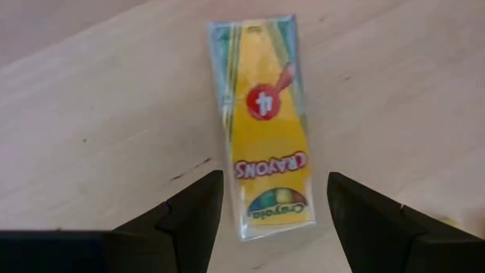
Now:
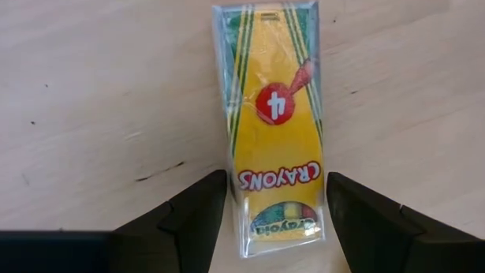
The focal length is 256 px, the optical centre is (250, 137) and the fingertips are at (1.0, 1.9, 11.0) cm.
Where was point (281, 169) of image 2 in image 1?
[272, 159]
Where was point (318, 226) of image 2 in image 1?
[308, 210]
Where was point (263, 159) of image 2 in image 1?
[255, 151]
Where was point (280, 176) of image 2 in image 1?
[271, 165]
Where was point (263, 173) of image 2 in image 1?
[256, 162]
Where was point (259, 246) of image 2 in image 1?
[256, 229]
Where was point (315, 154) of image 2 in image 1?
[300, 144]
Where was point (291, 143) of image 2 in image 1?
[281, 135]
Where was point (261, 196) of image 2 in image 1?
[255, 183]
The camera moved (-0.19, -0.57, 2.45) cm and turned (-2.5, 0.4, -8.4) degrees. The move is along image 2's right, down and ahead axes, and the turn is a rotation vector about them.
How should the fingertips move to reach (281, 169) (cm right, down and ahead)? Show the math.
Same point in image 1: (272, 159)
Lens distortion: small
With the camera's turn undone = (272, 159) rotated by (2.5, -0.4, 8.4) degrees = (268, 151)
Parallax in y = 151 − 169 = -18 px
Pixels from centre = 151 − 137 = 14 px
Depth = (focal length × move down − pixels from centre × move ahead) ÷ parallax = (256 × (-0.57) − 14 × 2.45) ÷ (-18) = (-145.92 − 34.3) ÷ (-18) = -180.22 ÷ (-18) = 10.0 cm
Right of the camera = (x − centre x) × depth ÷ focal length = (281 − 250) × 10.0 ÷ 256 = 1.2 cm
Down from the camera = (y − centre y) × depth ÷ focal length = (169 − 137) × 10.0 ÷ 256 = 1.2 cm
Offset = (right, down, depth) − fingertips = (1.2, 1.2, 10.0) − (1.0, 1.9, 11.0) = (0.2, -0.7, -1.0) cm
Would closing now pinch that exact spot? yes
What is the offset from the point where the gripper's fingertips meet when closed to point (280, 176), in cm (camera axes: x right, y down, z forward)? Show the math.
Same point in image 1: (271, 165)
Lens distortion: small
With the camera's turn undone = (271, 165) rotated by (2.5, -0.4, 8.4) degrees = (266, 156)
Parallax in y = 156 − 176 = -20 px
Pixels from centre = 156 − 137 = 19 px
Depth = (focal length × move down − pixels from centre × move ahead) ÷ parallax = (256 × (-0.57) − 19 × 2.45) ÷ (-20) = (-145.92 − 46.55) ÷ (-20) = -192.47 ÷ (-20) = 9.6 cm
Right of the camera = (x − centre x) × depth ÷ focal length = (280 − 250) × 9.6 ÷ 256 = 1.1 cm
Down from the camera = (y − centre y) × depth ÷ focal length = (176 − 137) × 9.6 ÷ 256 = 1.5 cm
Offset = (right, down, depth) − fingertips = (1.1, 1.5, 9.6) − (1.0, 1.9, 11.0) = (0.1, -0.4, -1.4) cm
Would closing now pinch that exact spot? yes
